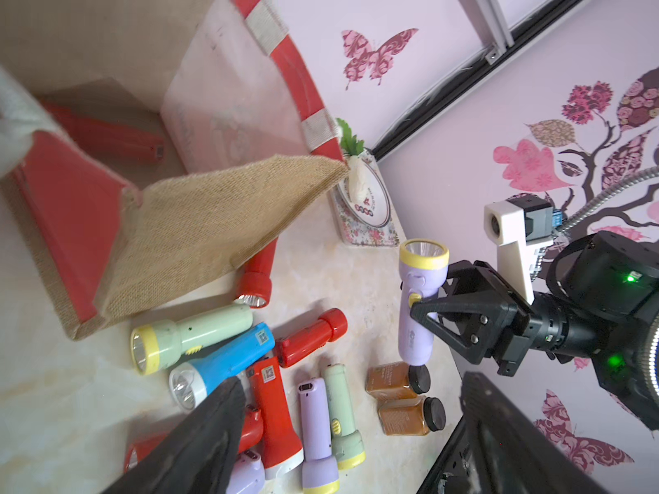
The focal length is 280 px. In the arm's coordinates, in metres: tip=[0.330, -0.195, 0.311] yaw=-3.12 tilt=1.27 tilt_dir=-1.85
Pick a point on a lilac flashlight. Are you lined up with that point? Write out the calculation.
Lilac flashlight: at (318, 472)
Going straight down, the gripper lands at: (139, 444)
Offset right in the picture ≈ 0.193 m
Offset up in the picture ≈ -0.019 m
Picture right, in the arm's axes = (cos(yaw), sin(yaw)) = (cos(-3.12), sin(-3.12)) = (-1.000, -0.022)
Picture up, in the arm's axes = (-sin(yaw), cos(yaw)) = (0.022, -1.000)
Move = offset right × picture right + offset up × picture up = 0.193 × (-1.000, -0.022) + (-0.019) × (0.022, -1.000) = (-0.193, 0.015) m
New position = tip + move = (0.330, -0.195) + (-0.193, 0.015) = (0.137, -0.180) m
Length of the move = √((-0.193)² + 0.015²) = 0.194 m
Lined up (within 0.02 m)? 0.194 ≥ 0.02, so no
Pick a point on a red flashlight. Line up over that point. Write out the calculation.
Red flashlight: at (329, 328)
Going straight down, the gripper lands at: (139, 444)
Offset right in the picture ≈ 0.196 m
Offset up in the picture ≈ 0.150 m
Picture right, in the arm's axes = (cos(yaw), sin(yaw)) = (cos(-3.12), sin(-3.12)) = (-1.000, -0.022)
Picture up, in the arm's axes = (-sin(yaw), cos(yaw)) = (0.022, -1.000)
Move = offset right × picture right + offset up × picture up = 0.196 × (-1.000, -0.022) + 0.150 × (0.022, -1.000) = (-0.193, -0.154) m
New position = tip + move = (0.330, -0.195) + (-0.193, -0.154) = (0.137, -0.349) m
Length of the move = √((-0.193)² + (-0.154)²) = 0.247 m
Lined up to begin with (within 0.02 m)? 0.247 ≥ 0.02, so no
